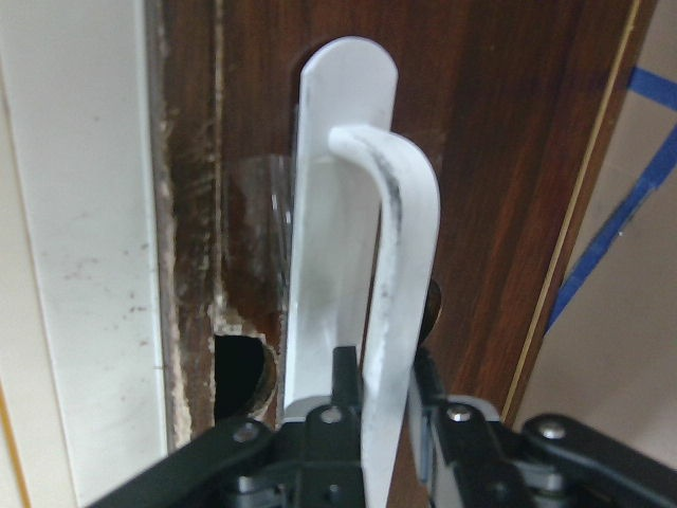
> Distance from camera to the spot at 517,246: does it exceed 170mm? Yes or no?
Yes
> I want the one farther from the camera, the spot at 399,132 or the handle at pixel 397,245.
The spot at 399,132
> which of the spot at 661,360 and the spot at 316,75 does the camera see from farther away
The spot at 661,360
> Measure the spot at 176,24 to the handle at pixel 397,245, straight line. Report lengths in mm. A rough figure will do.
67mm
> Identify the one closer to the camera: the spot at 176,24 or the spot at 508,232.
The spot at 176,24
